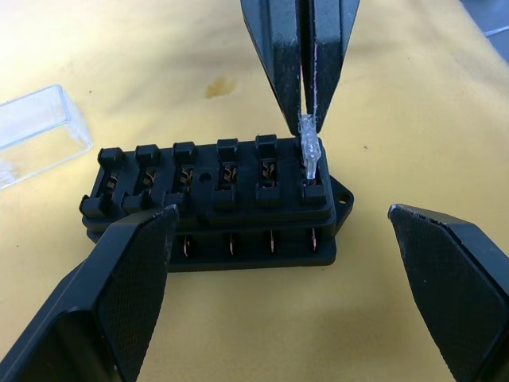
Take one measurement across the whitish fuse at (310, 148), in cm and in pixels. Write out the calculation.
Actual size ≈ 2.0 cm
Endpoints: (306, 114), (314, 178)
Size in pixels = √((314 − 306)² + (178 − 114)²) = 64 px
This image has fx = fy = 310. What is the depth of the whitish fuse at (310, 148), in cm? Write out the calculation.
Depth = focal length × actual size / size in pixels = 310 × 2.0 / 64 = 9.7 cm
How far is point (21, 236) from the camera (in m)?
0.135
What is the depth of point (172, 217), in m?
0.096
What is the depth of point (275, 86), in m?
0.089
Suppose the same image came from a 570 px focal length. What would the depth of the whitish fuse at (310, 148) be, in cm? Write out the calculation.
Depth = focal length × actual size / size in pixels = 570 × 2.0 / 64 = 17.8 cm
